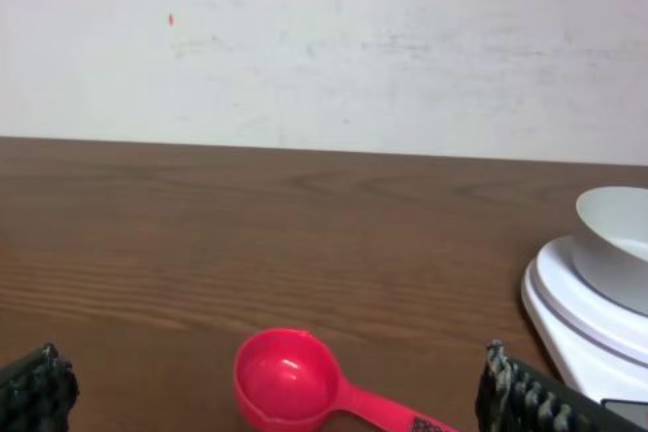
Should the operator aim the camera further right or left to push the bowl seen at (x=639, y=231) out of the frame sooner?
left

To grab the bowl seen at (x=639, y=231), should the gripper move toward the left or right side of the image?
right

